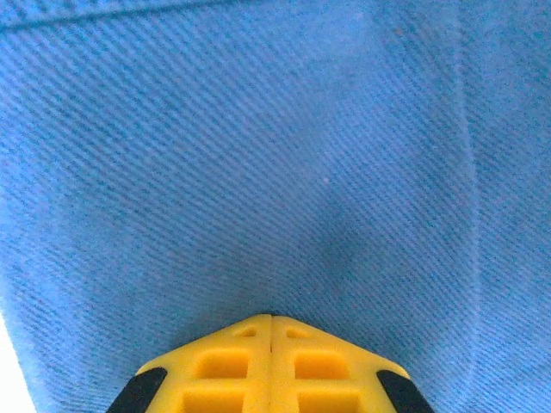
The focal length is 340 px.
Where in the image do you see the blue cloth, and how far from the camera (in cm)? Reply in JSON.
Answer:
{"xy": [275, 156], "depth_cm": 7.6}

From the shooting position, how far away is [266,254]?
0.08m

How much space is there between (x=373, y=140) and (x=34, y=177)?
73 millimetres

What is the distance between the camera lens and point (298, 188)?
0.260 feet

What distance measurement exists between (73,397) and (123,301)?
1.11 inches

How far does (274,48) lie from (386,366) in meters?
0.07

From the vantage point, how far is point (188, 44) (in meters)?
0.06

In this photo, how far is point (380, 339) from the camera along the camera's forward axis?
3.54 inches

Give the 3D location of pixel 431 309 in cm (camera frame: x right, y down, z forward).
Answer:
(4.3, 2.7, 8.9)

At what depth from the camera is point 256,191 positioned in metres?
0.08

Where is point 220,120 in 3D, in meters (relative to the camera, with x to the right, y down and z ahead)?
(-0.010, -0.019, 0.070)

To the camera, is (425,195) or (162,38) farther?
(425,195)

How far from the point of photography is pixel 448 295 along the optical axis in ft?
0.29

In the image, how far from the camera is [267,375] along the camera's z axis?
0.203 feet

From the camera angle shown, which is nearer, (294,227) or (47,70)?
(47,70)

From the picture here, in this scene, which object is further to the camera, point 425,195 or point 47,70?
point 425,195

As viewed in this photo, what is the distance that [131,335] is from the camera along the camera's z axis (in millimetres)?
79

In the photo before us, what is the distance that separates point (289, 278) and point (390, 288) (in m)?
0.03
